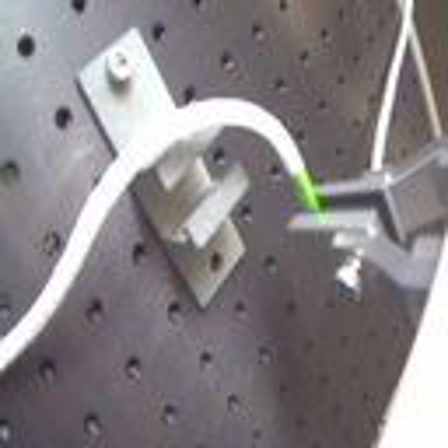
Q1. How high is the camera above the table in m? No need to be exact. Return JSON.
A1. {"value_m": 0.14}

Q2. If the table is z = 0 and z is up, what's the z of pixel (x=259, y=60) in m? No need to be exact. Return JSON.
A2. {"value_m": 0.00}

